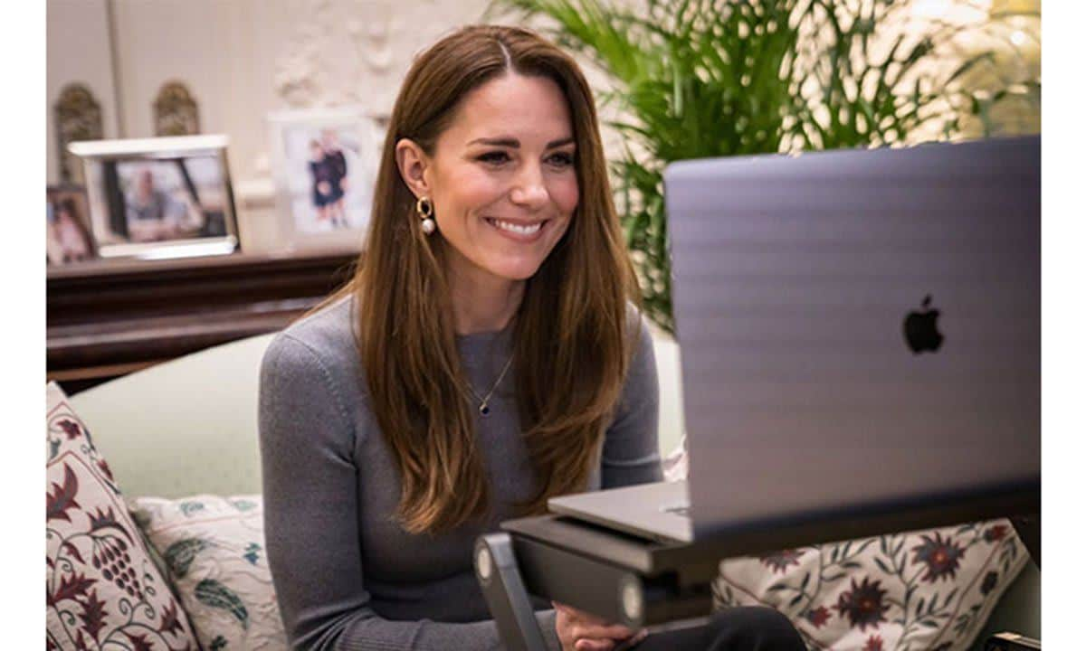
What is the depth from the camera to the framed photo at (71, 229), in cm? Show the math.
Opposite edges: (64, 184), (73, 263)
Real span across the view ≈ 16.2 cm
Span in pixels = √((73 − 64)² + (263 − 184)²) = 80 px
Focal length ≈ 1520 px
Depth = focal length × real span / span in pixels = 1520 × 16.2 / 80 = 307.8 cm
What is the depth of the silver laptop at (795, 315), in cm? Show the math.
Opposite edges: (551, 502), (1040, 499)
Real span across the view ≈ 33.5 cm
Span in pixels = √((1040 − 551)² + (502 − 499)²) = 489 px
Depth = focal length × real span / span in pixels = 1520 × 33.5 / 489 = 104.1 cm
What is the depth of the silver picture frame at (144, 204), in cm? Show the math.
Opposite edges: (68, 146), (239, 251)
Real span across the view ≈ 39.5 cm
Span in pixels = √((239 − 68)² + (251 − 146)²) = 201 px
Depth = focal length × real span / span in pixels = 1520 × 39.5 / 201 = 298.7 cm
